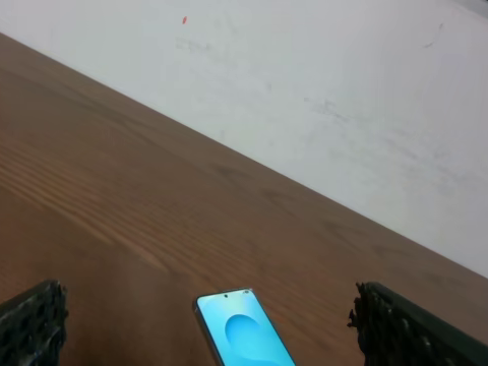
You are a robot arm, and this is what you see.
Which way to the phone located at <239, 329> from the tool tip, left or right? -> Right
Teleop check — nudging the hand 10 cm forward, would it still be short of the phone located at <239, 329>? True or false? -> True
